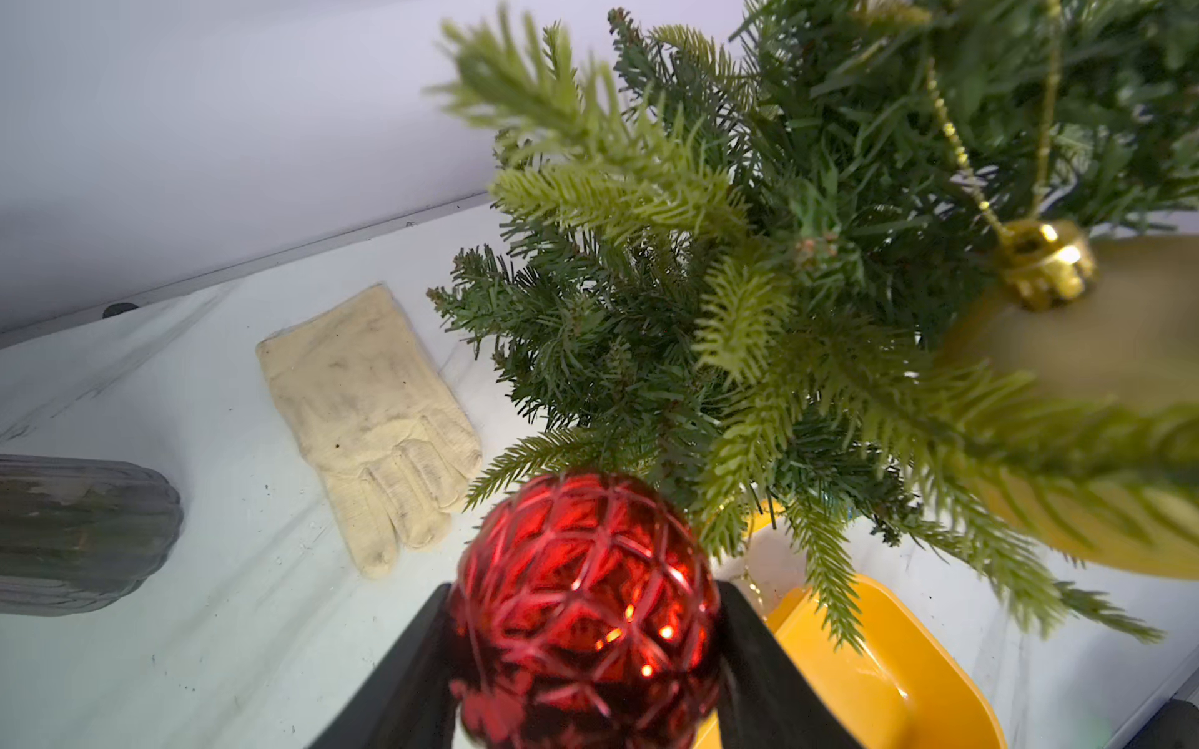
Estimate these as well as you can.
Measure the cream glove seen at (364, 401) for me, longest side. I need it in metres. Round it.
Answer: 0.25 m
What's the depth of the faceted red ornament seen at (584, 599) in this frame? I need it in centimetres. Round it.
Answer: 7 cm
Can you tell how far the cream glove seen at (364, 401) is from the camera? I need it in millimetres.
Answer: 401 mm
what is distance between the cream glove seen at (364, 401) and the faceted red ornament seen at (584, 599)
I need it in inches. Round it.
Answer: 16 in
